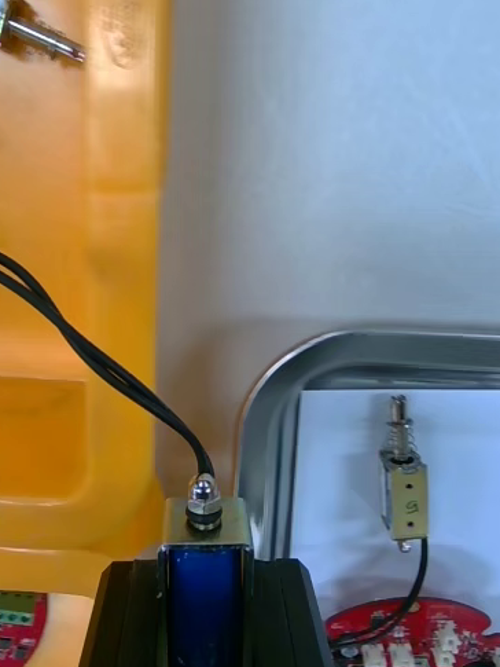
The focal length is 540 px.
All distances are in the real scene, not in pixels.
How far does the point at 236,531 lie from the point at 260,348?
10.0cm

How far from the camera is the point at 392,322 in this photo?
0.197 meters

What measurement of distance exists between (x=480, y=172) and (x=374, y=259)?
0.145 ft

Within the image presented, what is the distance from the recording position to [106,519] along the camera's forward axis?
0.137 metres

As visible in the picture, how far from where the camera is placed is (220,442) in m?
0.207

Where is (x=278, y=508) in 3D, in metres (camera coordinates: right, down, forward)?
(0.010, 0.066, 0.208)

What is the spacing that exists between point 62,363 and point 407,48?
15.6 centimetres

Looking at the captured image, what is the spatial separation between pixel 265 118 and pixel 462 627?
20.7cm

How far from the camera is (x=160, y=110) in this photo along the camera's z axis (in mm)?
110

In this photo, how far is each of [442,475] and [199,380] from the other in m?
0.102

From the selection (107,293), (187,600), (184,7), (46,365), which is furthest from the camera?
(46,365)

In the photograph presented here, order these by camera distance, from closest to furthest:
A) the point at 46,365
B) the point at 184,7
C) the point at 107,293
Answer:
the point at 107,293 → the point at 184,7 → the point at 46,365

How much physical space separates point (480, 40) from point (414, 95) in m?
0.025

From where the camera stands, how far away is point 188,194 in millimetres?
179

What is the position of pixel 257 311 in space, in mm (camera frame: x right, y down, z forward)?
(2, -8, 193)

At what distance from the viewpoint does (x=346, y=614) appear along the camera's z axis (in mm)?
216

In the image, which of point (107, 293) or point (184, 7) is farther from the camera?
point (184, 7)

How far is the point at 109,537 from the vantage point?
0.455 ft

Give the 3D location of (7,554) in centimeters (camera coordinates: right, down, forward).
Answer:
(-6.4, 5.9, 13.9)

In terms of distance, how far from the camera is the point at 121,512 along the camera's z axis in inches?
5.36

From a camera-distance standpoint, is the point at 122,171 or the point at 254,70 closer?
the point at 122,171

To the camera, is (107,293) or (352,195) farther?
(352,195)

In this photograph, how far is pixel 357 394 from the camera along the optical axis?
202 millimetres
